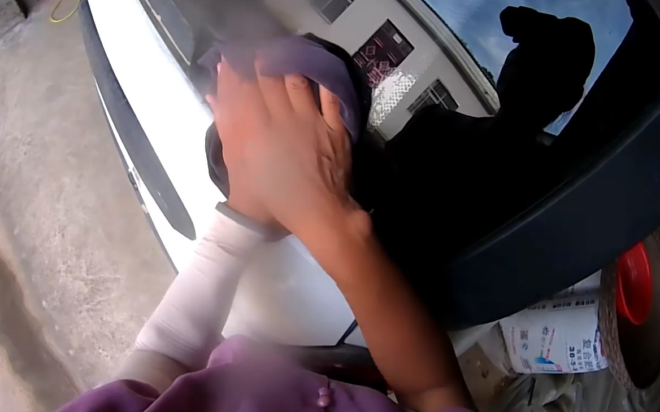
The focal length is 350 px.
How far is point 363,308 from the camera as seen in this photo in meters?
0.294

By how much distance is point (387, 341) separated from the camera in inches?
11.86

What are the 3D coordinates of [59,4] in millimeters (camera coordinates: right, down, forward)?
(-1597, -1341, 1390)

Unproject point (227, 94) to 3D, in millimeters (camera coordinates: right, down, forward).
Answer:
(-94, -109, 309)

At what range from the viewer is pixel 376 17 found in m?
0.771

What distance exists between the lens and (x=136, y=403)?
16.2 centimetres

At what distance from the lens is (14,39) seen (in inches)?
50.40

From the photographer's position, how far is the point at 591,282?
1.359 meters

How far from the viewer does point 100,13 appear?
17.77 inches

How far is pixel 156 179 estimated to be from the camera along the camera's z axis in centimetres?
44.8

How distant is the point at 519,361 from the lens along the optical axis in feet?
4.844

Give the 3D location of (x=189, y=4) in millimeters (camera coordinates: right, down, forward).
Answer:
(-287, -456, 626)
